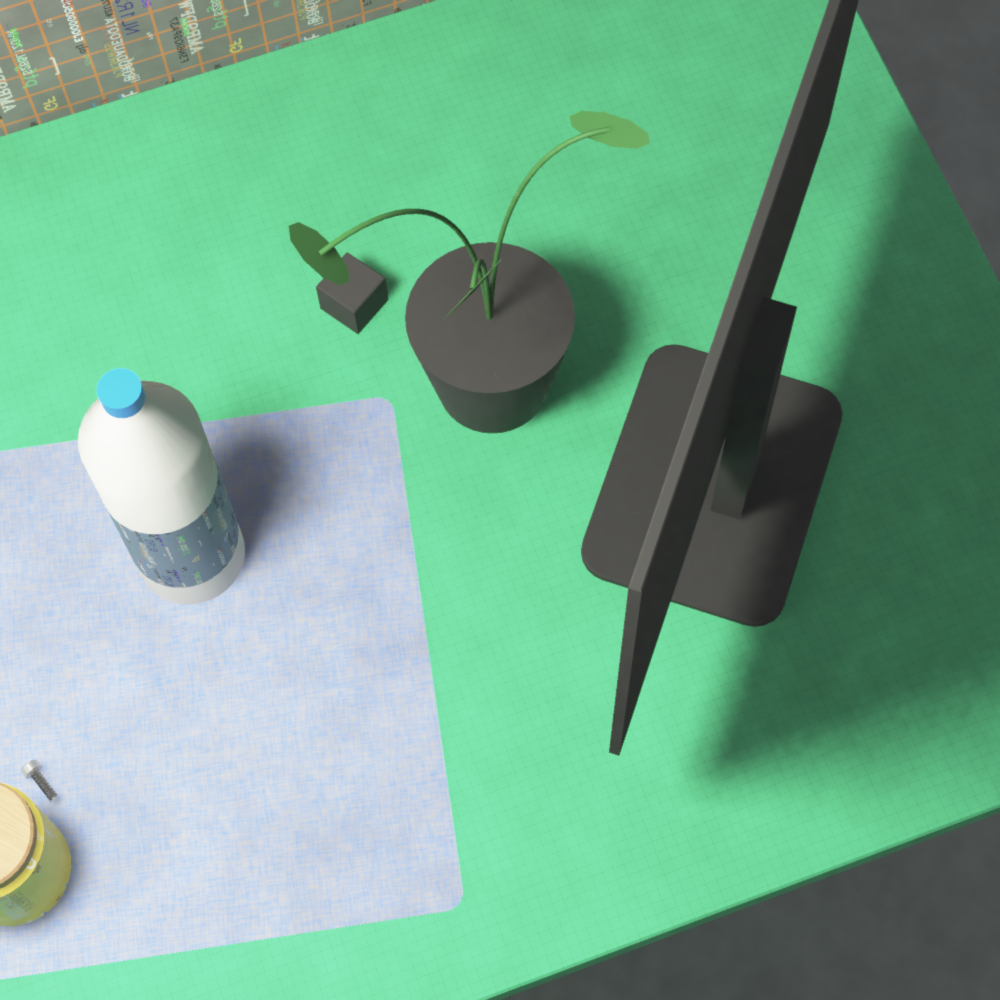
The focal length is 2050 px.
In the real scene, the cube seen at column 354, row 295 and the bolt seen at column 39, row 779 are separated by 0.47 m, point to point.
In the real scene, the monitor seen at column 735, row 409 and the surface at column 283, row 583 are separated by 0.41 m, point to point.
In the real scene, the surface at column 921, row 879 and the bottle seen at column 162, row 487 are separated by 1.38 m, point to point.
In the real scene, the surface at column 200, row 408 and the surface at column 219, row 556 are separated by 0.18 m, point to point.
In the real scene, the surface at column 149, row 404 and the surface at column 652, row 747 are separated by 0.48 m, point to point.
